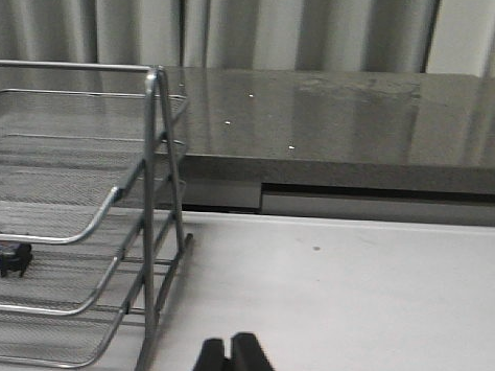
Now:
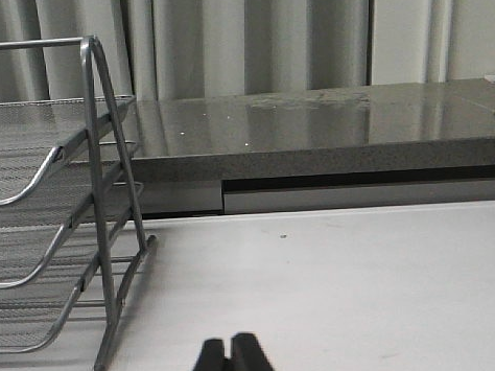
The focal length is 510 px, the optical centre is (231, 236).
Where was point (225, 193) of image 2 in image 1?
[264, 193]
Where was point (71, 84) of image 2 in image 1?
[122, 41]
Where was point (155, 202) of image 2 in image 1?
[196, 194]
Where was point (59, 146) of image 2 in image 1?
[119, 188]
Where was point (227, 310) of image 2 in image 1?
[255, 331]
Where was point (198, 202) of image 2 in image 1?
[237, 200]
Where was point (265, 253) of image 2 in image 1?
[297, 267]
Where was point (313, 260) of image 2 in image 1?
[343, 282]
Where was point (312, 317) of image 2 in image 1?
[336, 349]
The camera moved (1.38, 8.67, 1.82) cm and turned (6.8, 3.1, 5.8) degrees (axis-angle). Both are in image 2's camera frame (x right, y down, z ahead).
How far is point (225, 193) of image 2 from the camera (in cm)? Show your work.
Same point in image 1: (264, 193)
Lens distortion: small
Corrected for the turn = (264, 193) rotated by (-6.8, -3.1, -5.8) degrees = (235, 252)
Disparity in y = 252 - 193 = 59 px
Pixels from centre = 252 - 236 = 16 px
Depth = (focal length * move down - pixels from centre * move ahead) / disparity = (510 * 8.67 - 16 * 1.82) / 59 = (4421.7 - 29.12) / 59 = 4392.58 / 59 = 74.5 cm
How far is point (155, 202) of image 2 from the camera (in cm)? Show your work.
Same point in image 1: (196, 194)
Lens distortion: small
Corrected for the turn = (196, 194) rotated by (-6.8, -3.1, -5.8) degrees = (167, 260)
Disparity in y = 260 - 202 = 58 px
Pixels from centre = 260 - 236 = 24 px
Depth = (focal length * move down - pixels from centre * move ahead) / disparity = (510 * 8.67 - 24 * 1.82) / 58 = (4421.7 - 43.68) / 58 = 4378.02 / 58 = 75.5 cm
